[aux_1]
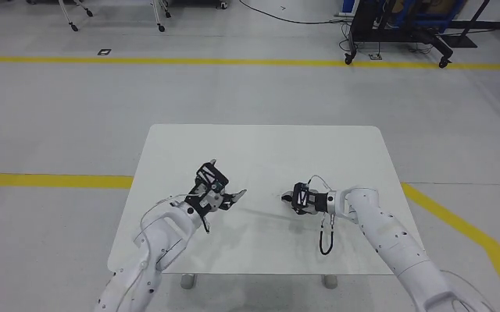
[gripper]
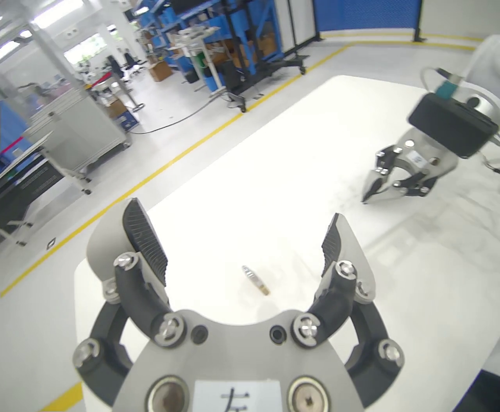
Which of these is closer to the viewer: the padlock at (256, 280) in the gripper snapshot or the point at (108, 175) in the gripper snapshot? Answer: The padlock at (256, 280) in the gripper snapshot
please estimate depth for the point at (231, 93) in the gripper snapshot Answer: 2.30m
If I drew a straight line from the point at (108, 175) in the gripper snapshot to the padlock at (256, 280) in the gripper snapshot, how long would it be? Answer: 2.95m
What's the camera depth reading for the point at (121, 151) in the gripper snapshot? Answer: 2.88m
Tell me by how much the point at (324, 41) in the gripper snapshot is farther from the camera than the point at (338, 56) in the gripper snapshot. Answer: 0.45m
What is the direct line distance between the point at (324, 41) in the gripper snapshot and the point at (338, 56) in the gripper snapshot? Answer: 0.78m
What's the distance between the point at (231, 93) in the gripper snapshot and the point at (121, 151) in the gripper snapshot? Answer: 1.93m
